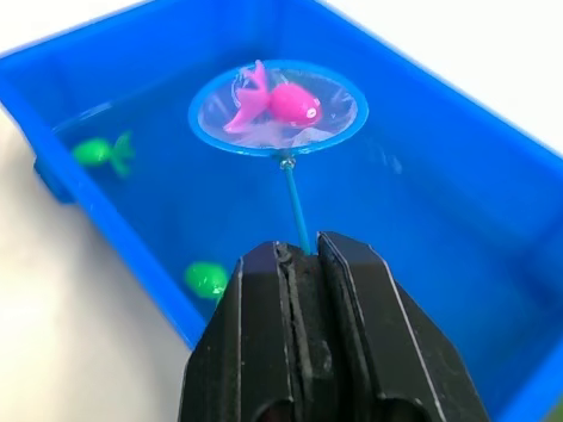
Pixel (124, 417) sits 20.8 cm from the camera.
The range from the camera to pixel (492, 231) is 25.4 cm.
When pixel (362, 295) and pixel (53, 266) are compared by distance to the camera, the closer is pixel (362, 295).
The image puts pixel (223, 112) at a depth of 21.2 cm.
